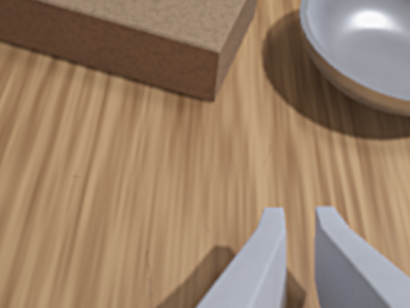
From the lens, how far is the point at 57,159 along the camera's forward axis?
194mm

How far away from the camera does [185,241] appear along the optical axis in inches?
6.98

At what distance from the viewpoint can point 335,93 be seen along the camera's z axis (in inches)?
8.70

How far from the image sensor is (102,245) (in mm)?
176

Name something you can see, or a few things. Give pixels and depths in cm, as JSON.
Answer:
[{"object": "bowl", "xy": [400, 41], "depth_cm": 23.8}]

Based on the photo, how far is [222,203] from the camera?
0.612ft

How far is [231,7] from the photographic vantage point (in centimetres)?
20.8
